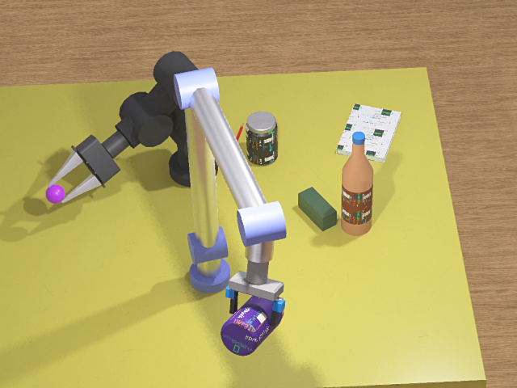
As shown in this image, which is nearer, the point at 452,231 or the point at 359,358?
the point at 359,358

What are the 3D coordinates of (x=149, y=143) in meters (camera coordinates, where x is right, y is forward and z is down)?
(-0.268, 3.457, -0.125)

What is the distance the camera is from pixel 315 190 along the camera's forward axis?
351.5 centimetres

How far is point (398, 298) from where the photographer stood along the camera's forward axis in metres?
3.316

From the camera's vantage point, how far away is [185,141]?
11.437 feet

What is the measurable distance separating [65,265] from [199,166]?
0.548 metres

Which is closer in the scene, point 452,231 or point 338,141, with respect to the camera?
point 452,231

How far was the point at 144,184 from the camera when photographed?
3617 mm

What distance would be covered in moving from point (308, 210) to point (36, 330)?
28.95 inches

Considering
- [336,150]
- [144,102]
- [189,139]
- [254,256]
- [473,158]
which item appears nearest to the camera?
[254,256]

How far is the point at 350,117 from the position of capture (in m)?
3.754

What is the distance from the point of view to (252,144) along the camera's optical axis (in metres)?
3.605

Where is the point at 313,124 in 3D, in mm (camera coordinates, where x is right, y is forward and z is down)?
(147, 3762, -186)

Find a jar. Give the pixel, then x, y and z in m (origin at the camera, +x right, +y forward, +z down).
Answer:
(262, 138), at (0.009, 3.581, -0.142)

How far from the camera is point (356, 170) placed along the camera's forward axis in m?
3.324

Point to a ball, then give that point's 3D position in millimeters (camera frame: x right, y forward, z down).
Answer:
(55, 194), at (-494, 3404, 1)

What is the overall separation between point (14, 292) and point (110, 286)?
0.229 metres

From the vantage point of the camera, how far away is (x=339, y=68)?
514.8 cm

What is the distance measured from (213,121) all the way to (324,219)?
68.8 centimetres
